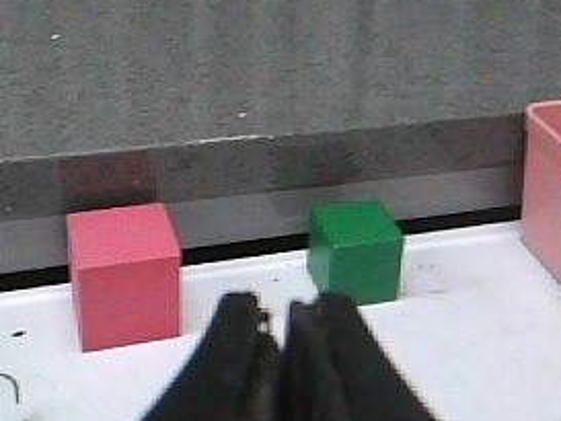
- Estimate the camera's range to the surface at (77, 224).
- 610 mm
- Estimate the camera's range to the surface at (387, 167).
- 685 mm
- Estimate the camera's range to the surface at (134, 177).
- 636 mm
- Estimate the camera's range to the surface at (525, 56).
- 782 mm
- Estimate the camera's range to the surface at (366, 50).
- 779 mm
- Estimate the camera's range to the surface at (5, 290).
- 657 mm
